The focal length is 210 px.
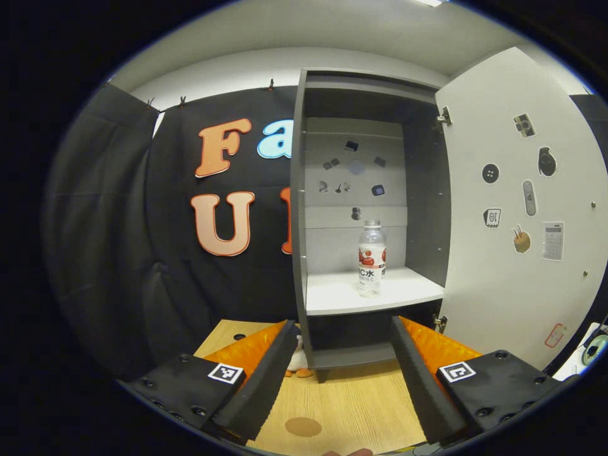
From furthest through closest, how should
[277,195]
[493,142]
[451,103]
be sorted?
[277,195] > [451,103] > [493,142]

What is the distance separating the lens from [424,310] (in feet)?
1.55

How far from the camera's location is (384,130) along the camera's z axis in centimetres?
64.8

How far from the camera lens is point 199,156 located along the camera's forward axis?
87.0 cm

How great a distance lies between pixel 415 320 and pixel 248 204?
81.4 centimetres

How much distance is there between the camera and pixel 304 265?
429 mm

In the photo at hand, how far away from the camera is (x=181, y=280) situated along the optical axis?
887 millimetres

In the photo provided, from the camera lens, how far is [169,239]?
863 millimetres

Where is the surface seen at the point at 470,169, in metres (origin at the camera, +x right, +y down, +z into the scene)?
(0.330, -0.141, 0.291)

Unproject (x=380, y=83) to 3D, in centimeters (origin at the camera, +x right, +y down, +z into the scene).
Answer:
(16.9, -41.9, 36.1)

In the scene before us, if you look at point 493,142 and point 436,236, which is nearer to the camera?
point 493,142

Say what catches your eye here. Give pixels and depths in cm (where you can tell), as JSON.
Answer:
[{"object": "bottle", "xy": [372, 258], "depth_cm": 43.1}, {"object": "small toy", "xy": [297, 362], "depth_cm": 49.6}, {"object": "white shelf", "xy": [343, 294], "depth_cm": 46.1}, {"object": "cabinet", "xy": [300, 209]}]

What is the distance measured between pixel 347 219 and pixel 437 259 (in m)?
0.33

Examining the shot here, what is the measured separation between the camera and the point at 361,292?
1.496 ft

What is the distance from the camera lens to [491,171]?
9.15 inches

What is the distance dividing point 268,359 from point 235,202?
0.83 meters

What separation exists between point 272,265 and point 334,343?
1.513ft

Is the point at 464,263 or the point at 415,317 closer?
the point at 464,263
